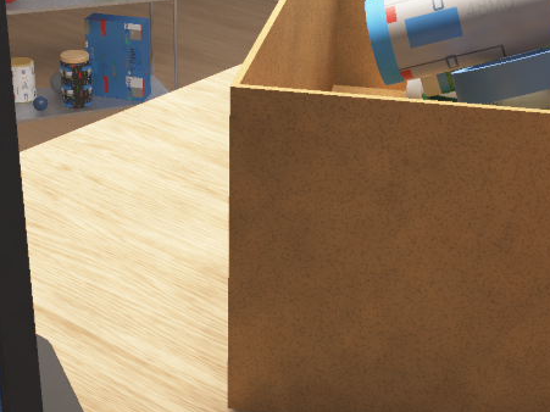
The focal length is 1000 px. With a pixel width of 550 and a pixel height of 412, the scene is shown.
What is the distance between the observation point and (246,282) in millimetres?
602

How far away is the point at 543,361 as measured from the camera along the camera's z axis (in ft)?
1.95

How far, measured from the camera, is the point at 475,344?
1.957ft

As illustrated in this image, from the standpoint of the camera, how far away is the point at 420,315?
593mm

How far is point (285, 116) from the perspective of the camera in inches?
21.62

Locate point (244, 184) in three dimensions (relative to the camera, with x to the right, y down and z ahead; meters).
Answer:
(-0.017, -0.012, 0.572)

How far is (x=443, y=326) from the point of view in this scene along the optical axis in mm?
594

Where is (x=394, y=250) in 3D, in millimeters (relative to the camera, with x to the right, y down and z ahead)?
(69, 26, 576)

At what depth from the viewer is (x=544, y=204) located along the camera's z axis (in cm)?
54.8

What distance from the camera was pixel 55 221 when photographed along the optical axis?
863 mm

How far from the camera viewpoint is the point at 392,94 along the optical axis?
1.15 metres

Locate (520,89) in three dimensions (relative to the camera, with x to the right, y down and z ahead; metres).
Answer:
(0.164, -0.078, 0.666)
